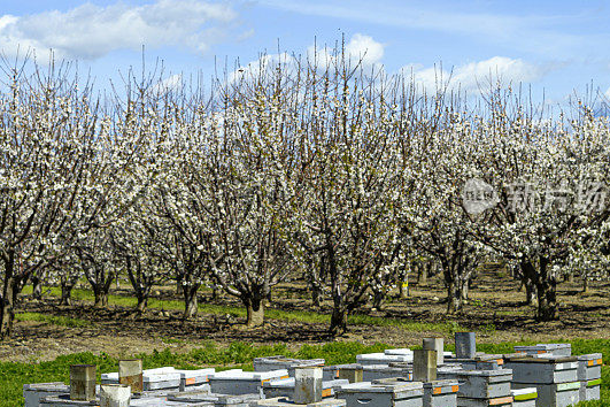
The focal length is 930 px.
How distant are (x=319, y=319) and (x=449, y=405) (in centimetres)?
2241

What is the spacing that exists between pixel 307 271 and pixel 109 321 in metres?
9.04

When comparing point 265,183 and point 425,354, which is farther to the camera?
point 265,183

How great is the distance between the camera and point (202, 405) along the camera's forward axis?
13014 millimetres

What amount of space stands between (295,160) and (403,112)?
24.0ft

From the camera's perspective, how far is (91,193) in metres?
29.9

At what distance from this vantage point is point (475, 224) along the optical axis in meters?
37.0

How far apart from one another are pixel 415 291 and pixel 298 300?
9115 millimetres

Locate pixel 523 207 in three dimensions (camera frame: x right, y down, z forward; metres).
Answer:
(8.41, 0.15, 36.31)

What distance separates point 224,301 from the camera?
48580 millimetres

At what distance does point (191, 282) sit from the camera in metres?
33.8

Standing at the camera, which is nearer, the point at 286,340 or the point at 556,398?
the point at 556,398

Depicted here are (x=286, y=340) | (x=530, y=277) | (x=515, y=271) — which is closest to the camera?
(x=286, y=340)

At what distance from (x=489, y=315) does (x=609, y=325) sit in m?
5.22

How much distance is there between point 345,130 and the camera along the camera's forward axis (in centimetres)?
3240

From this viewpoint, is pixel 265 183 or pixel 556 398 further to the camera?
pixel 265 183

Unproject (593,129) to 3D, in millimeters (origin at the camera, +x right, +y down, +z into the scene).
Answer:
(12432, -3203, 40744)

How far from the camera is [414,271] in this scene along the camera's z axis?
62451mm

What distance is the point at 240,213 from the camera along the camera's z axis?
3433cm

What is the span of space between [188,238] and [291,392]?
17.8 metres

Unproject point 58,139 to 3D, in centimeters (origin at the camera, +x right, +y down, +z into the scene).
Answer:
(-787, -203, 2925)

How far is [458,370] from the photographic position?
685 inches

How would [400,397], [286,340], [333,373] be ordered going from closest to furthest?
[400,397], [333,373], [286,340]
